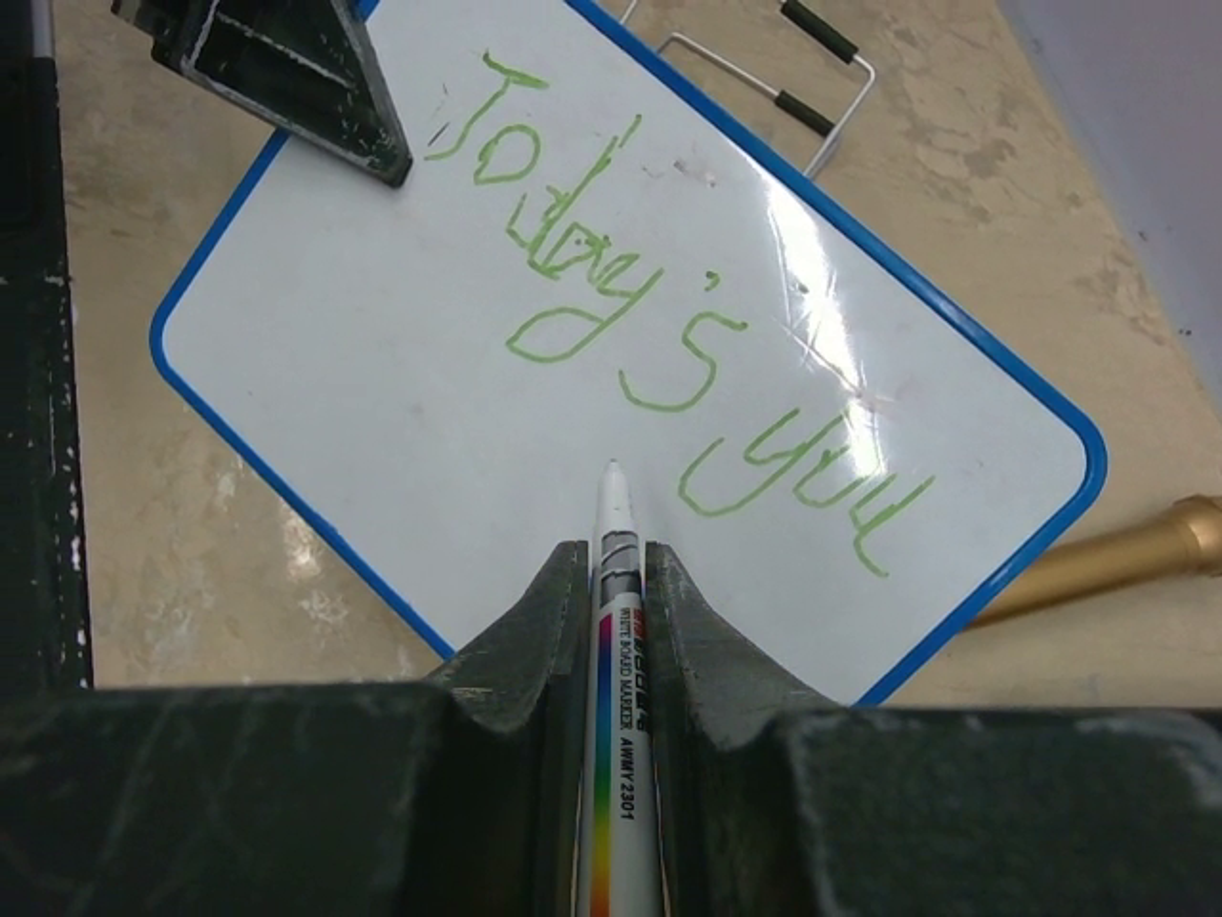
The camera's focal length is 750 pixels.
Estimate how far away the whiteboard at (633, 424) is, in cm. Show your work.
Real span: about 28.2 cm
Edge pixels: (299, 143), (917, 663)
Span in the image = sqrt((917 - 299)^2 + (663 - 143)^2) = 808 px
Depth = focal length * real span / span in the image = 750 * 28.2 / 808 = 26.2 cm
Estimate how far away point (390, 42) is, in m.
0.265
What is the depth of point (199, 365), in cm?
28.8
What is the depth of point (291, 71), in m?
0.254
